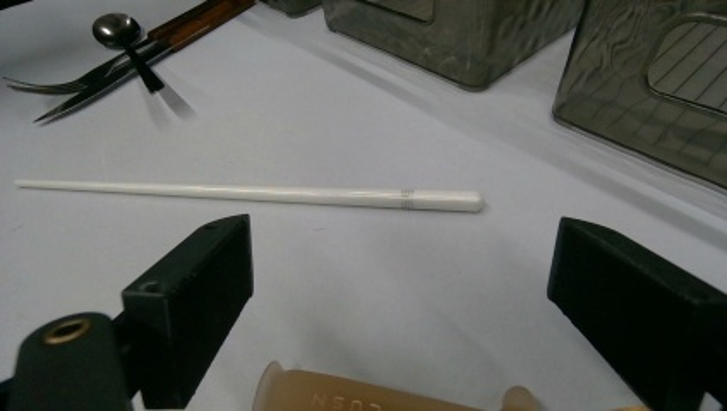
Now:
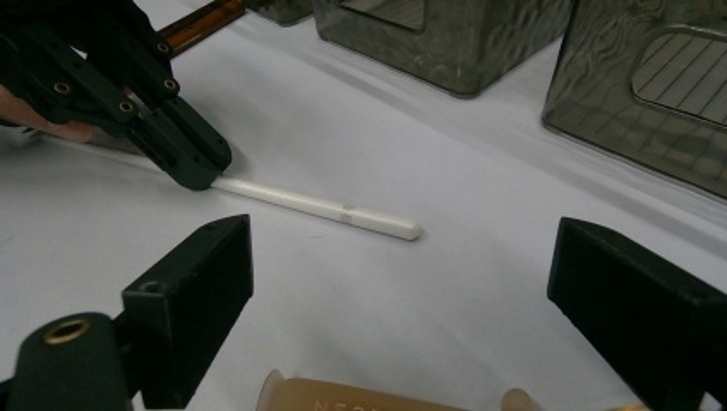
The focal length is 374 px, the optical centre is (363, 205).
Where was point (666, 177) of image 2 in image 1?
[681, 173]
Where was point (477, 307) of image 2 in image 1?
[481, 303]
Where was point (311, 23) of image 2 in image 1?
[319, 14]
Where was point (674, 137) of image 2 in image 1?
[691, 132]
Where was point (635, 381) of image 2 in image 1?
on the gripper
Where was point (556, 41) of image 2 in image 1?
[569, 33]
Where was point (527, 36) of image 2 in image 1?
[539, 28]
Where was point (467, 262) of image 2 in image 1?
[471, 257]
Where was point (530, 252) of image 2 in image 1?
[537, 248]
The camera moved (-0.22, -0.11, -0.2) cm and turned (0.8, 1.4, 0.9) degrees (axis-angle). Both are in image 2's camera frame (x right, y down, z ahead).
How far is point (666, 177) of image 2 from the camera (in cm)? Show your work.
Same point in image 1: (681, 173)
Lens distortion: small
Without the rotation = (681, 173) rotated by (-0.8, -1.4, -0.9) degrees = (665, 174)
Disparity in y = 174 - 177 = -3 px, too small to triangulate
Estimated depth ~ 16.8 cm
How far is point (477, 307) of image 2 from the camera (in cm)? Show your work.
Same point in image 1: (481, 303)
Lens distortion: small
Without the rotation = (481, 303) rotated by (-0.8, -1.4, -0.9) degrees = (473, 306)
Disparity in x = 473 - 477 = -4 px, too small to triangulate
Estimated depth ~ 13.8 cm
